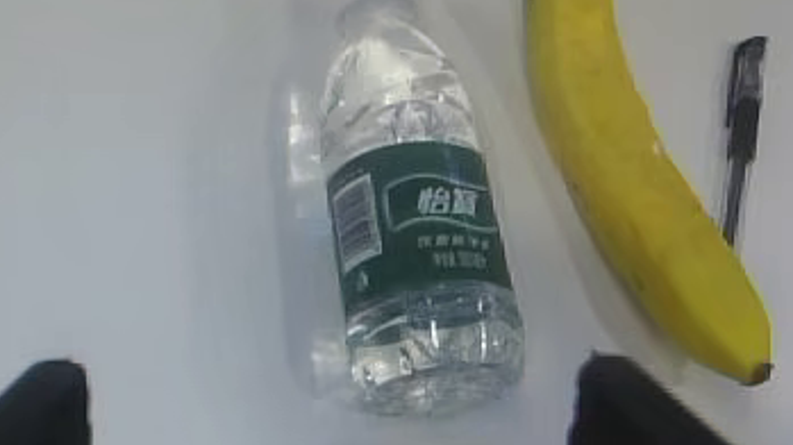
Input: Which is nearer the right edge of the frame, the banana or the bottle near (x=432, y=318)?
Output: The banana
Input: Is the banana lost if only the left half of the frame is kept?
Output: Yes
